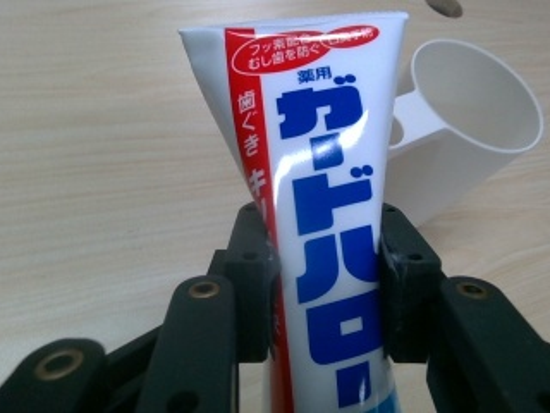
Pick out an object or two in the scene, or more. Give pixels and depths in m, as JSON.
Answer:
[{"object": "toothpaste tube", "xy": [322, 198], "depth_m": 0.083}]

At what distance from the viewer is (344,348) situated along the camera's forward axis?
0.271 ft

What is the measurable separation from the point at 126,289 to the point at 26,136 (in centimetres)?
11.6

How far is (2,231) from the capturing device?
0.198 m

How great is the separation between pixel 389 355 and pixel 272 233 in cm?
3.8

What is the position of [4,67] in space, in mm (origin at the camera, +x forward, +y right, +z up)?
(246, -178, 91)

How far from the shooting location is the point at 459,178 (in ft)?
0.650

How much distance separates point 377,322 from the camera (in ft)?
0.276

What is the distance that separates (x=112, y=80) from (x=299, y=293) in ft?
0.786

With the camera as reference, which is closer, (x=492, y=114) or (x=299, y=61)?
(x=299, y=61)

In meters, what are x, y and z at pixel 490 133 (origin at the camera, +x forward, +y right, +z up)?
(0.212, 0.125, 0.042)

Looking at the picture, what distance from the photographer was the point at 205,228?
0.737 feet

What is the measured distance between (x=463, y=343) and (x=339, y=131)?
48 mm

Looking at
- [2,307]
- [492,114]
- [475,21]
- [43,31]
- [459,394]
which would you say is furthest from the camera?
[475,21]

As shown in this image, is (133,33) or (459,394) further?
(133,33)

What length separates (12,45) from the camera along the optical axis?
25.6 cm

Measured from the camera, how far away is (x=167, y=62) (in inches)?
11.04

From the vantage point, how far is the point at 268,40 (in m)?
0.081
